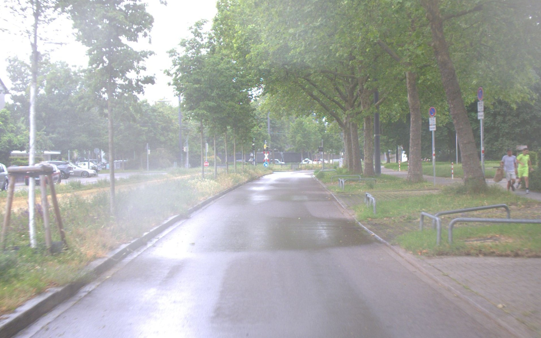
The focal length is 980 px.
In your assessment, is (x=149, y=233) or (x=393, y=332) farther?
(x=149, y=233)

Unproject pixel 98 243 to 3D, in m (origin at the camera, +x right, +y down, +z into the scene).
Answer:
(-2.69, 1.16, 15.26)

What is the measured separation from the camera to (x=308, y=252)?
15679 millimetres

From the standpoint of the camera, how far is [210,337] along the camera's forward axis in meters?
8.30

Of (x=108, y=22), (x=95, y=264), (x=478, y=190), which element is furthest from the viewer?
(x=478, y=190)

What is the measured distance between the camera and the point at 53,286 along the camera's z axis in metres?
10.2

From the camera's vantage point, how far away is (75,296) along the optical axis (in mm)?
10392

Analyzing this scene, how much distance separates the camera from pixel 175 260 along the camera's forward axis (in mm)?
14334

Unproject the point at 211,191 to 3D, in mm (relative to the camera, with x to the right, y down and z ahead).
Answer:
(-1940, 731, 31979)

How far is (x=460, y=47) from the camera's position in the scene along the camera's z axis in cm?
3353

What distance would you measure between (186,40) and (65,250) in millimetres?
28488

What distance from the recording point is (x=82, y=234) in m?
15.8

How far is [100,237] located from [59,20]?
3977 millimetres

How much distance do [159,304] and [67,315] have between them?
41.7 inches

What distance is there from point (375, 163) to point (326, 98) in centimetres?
1835

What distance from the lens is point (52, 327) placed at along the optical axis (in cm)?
875

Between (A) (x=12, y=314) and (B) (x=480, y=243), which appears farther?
(B) (x=480, y=243)

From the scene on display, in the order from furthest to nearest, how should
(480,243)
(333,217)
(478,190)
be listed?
(478,190) > (333,217) > (480,243)

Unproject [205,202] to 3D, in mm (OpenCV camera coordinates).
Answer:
(-1824, 934, 27407)

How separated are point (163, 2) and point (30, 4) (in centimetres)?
712

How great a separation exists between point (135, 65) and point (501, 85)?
17719mm

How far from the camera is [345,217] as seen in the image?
978 inches

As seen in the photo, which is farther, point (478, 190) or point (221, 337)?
point (478, 190)
